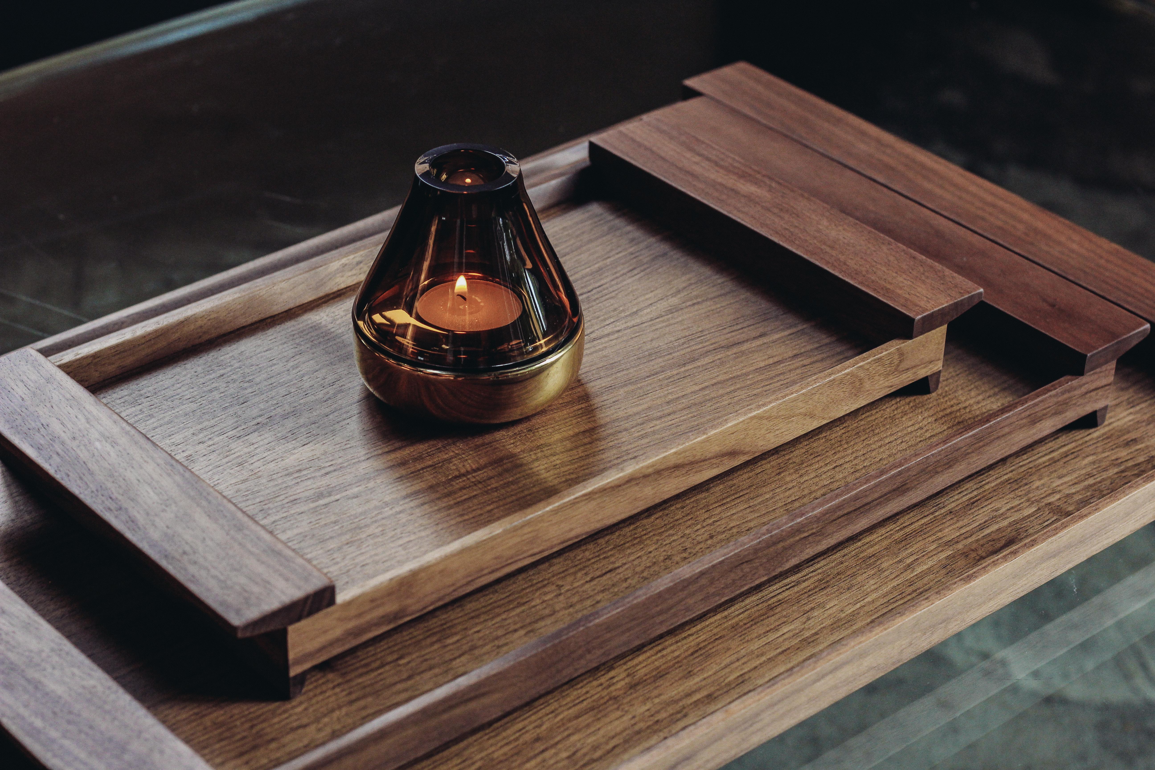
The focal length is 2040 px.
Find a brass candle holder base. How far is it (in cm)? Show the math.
Position in the image: (470, 386)
Edge pixels: (369, 386), (576, 376)
Apparent span = sqrt((576 - 369)^2 + (386 - 376)^2) = 207 px
Actual span ≈ 7.7 cm
Depth = focal length * actual span / apparent span = 2040 * 7.7 / 207 = 75.9 cm
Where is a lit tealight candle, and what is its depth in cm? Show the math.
Position in the image: (469, 305)
Edge pixels: (417, 305), (520, 306)
Apparent span = sqrt((520 - 417)^2 + (306 - 305)^2) = 103 px
Actual span ≈ 3.8 cm
Depth = focal length * actual span / apparent span = 2040 * 3.8 / 103 = 75.3 cm
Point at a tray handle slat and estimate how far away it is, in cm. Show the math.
Position in the image: (780, 230)
Edge pixels: (592, 140), (956, 316)
Apparent span = sqrt((956 - 592)^2 + (316 - 140)^2) = 404 px
Actual span ≈ 17.1 cm
Depth = focal length * actual span / apparent span = 2040 * 17.1 / 404 = 86.3 cm
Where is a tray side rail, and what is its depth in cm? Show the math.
Position in the image: (932, 236)
Edge pixels: (672, 104), (1126, 350)
Apparent span = sqrt((1126 - 672)^2 + (350 - 104)^2) = 516 px
Actual span ≈ 22.8 cm
Depth = focal length * actual span / apparent span = 2040 * 22.8 / 516 = 90.1 cm
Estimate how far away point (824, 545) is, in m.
0.788
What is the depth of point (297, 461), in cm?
75.2
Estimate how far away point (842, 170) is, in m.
0.968
